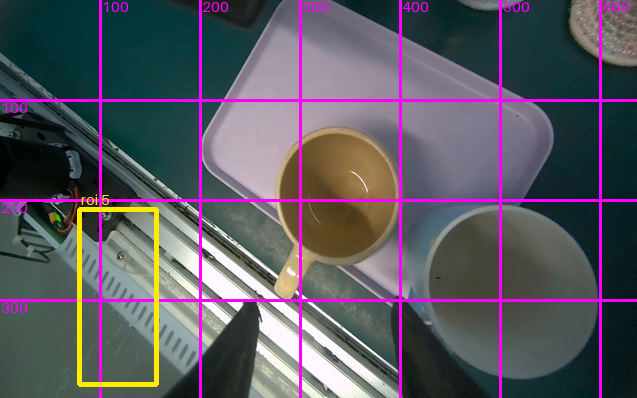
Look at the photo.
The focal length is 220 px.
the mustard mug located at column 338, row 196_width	8.2 centimeters
